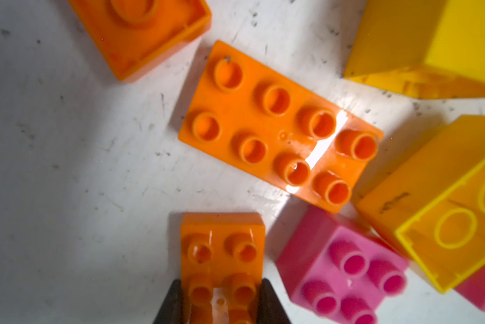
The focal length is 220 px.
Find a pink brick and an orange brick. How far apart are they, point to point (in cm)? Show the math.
Pink brick: pixel (341, 272), depth ≈ 7.4 cm
Orange brick: pixel (257, 121), depth ≈ 7.1 cm
Offset in the image plane ≈ 5.6 cm
Depth offset = 7.4 - 7.1 = 0.3 cm
Total distance = sqrt(offset in the image plane^2 + depth offset^2) = sqrt(5.6^2 + 0.3^2) = 5.6 cm
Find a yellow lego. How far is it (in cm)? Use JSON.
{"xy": [448, 208], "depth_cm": 7.0}
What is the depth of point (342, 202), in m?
0.075
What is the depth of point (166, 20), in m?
0.063
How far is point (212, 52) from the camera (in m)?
0.067
